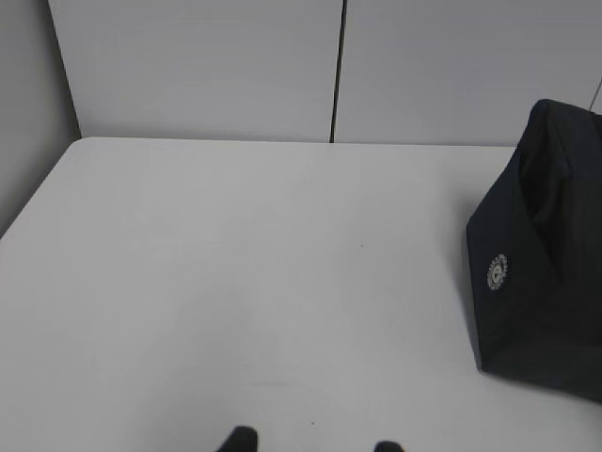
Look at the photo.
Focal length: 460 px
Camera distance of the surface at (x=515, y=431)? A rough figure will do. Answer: Around 36 cm.
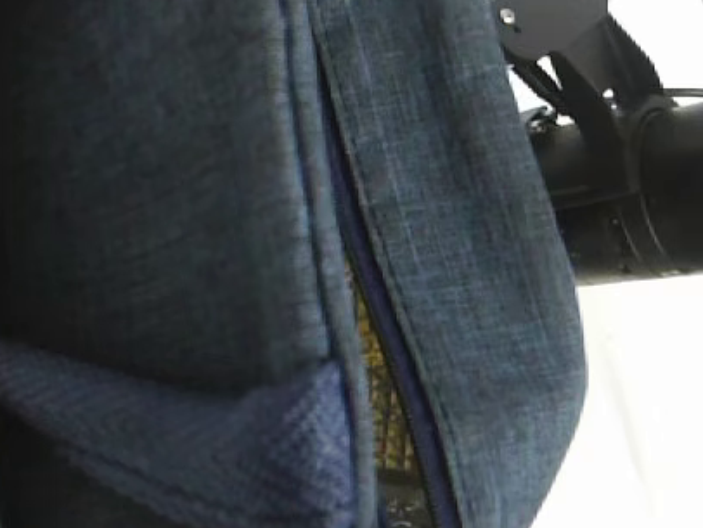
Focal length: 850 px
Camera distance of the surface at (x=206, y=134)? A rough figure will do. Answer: Around 12 cm.
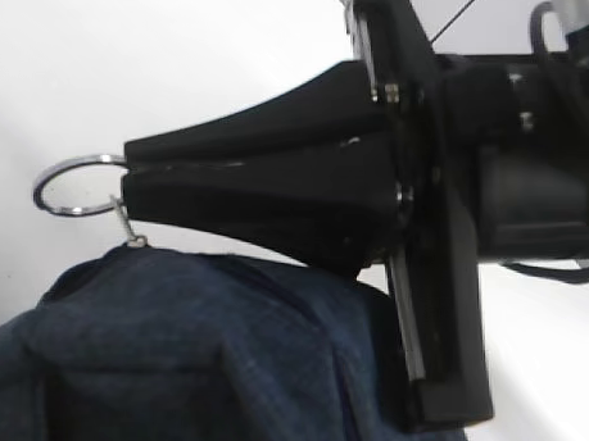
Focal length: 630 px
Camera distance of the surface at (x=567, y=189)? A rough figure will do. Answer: Around 15 cm.
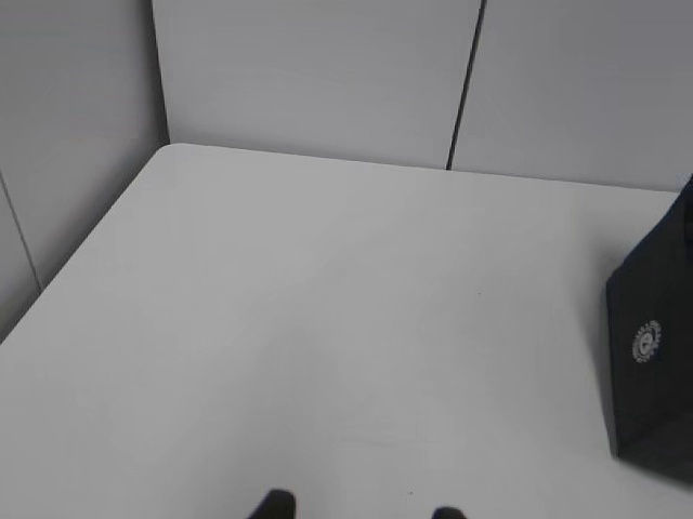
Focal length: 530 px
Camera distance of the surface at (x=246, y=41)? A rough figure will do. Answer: Around 66 cm.
